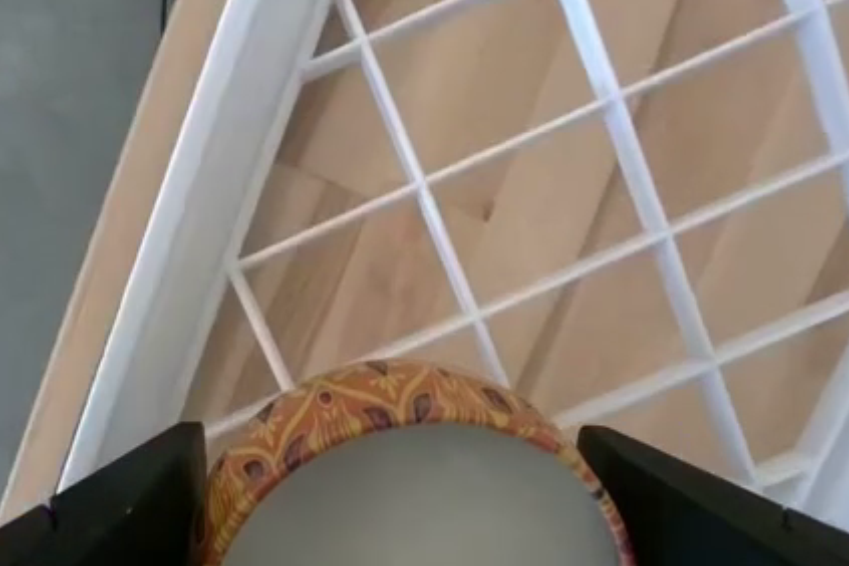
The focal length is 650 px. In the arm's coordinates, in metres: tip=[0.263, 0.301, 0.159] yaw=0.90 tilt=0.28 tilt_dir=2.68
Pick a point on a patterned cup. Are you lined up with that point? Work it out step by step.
Patterned cup: pixel (414, 534)
Where the gripper would land: (395, 452)
Gap right in the image ≈ 0.001 m
Gap up in the image ≈ -0.002 m
Image right, in the arm's axes = (cos(yaw), sin(yaw)) = (cos(0.90), sin(0.90)) = (0.622, 0.783)
Image up, in the arm's axes = (-sin(yaw), cos(yaw)) = (-0.783, 0.622)
Move = gap right × image right + gap up × image up = 0.001 × (0.622, 0.783) + (-0.002) × (-0.783, 0.622) = (0.002, 0.000) m
Target = tip + move = (0.263, 0.301) + (0.002, 0.000) = (0.265, 0.301) m
Length of the move = √(0.002² + 0.000²) = 0.002 m
Lined up (within 0.02 m)? 0.002 < 0.02, so yes
